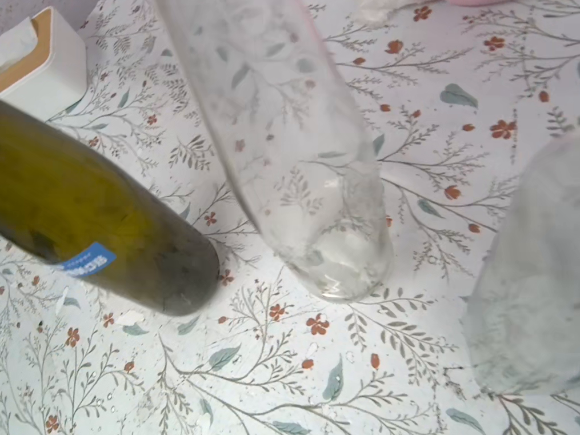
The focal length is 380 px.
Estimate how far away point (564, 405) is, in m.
0.229
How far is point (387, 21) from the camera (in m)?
0.382
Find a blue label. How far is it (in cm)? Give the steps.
Position in the image: (98, 255)
Endpoints: (68, 274), (107, 250)
Size in the image = √((107 - 68)² + (274 - 250)²) = 46 px
Actual size ≈ 2.7 cm
Distance = focal length × actual size / size in the image = 380 × 2.7 / 46 = 22.3 cm
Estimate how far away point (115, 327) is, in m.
0.384
